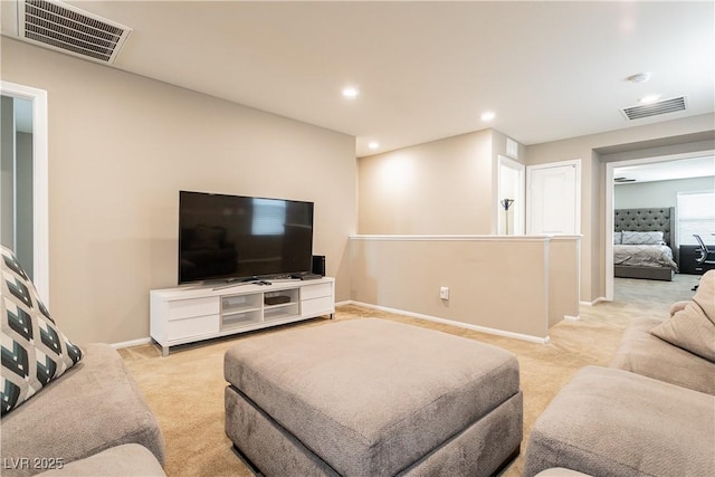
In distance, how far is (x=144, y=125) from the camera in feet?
9.93

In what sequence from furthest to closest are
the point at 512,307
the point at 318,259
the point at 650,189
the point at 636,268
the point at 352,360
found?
the point at 650,189 → the point at 636,268 → the point at 318,259 → the point at 512,307 → the point at 352,360

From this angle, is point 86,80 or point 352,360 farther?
point 86,80

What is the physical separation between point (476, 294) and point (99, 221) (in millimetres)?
3514

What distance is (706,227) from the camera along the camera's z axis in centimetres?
840

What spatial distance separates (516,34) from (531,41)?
18 cm

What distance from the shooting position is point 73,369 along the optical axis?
1.09m

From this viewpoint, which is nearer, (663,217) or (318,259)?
(318,259)

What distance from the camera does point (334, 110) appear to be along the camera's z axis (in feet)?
12.6

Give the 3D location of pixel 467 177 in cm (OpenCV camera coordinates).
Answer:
(152, -85, 469)

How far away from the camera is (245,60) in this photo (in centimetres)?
277

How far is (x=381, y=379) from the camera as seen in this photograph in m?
1.15

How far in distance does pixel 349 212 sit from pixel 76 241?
3.00 m

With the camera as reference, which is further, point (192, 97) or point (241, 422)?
point (192, 97)

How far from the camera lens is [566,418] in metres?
0.94

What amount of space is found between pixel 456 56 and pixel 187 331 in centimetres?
314

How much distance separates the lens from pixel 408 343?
152cm

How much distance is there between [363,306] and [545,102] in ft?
10.6

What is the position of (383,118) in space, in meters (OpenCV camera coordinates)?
(0.32, -1.46, 4.15)

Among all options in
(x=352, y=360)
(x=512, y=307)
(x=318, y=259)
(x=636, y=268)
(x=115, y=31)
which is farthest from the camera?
(x=636, y=268)

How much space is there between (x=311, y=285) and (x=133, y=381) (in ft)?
8.67

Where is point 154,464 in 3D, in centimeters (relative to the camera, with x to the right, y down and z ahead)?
(-45, 50, 76)

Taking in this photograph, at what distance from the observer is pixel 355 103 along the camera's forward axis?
12.1ft
